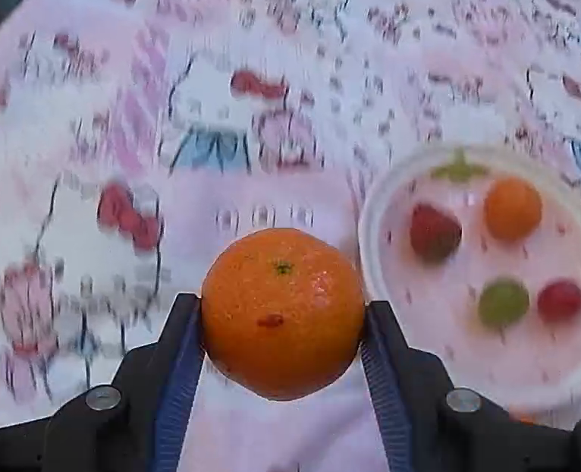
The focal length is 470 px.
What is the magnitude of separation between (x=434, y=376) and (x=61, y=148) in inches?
10.39

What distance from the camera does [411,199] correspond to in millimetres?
307

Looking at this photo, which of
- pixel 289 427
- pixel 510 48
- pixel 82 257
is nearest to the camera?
pixel 289 427

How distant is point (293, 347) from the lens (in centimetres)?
10.0

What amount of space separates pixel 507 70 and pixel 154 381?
45.1 cm

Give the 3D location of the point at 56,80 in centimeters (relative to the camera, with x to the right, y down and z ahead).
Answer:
(-17.1, -11.1, 29.6)

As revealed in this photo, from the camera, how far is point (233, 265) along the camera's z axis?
112mm

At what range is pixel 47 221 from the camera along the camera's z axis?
24.6cm

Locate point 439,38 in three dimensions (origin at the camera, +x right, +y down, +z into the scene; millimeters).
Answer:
(154, -199, 431)

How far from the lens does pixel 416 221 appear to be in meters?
0.289

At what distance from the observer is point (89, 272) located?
240 mm

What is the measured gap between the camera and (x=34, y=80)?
11.38 inches

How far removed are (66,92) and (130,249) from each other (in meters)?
0.135

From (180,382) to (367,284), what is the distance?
0.170 metres

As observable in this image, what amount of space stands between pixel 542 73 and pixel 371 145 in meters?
0.232

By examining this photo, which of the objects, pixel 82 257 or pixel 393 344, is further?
pixel 82 257

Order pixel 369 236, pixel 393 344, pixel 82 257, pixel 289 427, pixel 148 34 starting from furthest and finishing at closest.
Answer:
pixel 148 34
pixel 369 236
pixel 82 257
pixel 289 427
pixel 393 344

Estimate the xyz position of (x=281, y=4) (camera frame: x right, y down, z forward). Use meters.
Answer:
(-0.008, -0.229, 0.423)

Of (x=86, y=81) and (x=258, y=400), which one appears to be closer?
(x=258, y=400)

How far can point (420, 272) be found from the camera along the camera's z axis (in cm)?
28.7

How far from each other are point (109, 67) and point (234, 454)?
0.907 ft

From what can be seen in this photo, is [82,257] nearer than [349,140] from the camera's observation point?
Yes

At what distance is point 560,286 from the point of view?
0.268 meters
